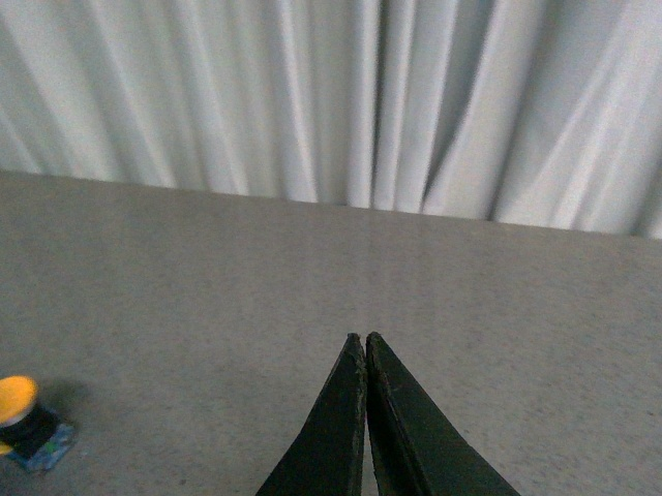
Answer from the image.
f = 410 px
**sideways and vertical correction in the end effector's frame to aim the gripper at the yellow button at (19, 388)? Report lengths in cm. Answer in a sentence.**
It's 22.6 cm to the left and 15.4 cm down.

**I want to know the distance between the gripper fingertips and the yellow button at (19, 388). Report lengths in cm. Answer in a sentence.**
The yellow button at (19, 388) is 29.9 cm away.

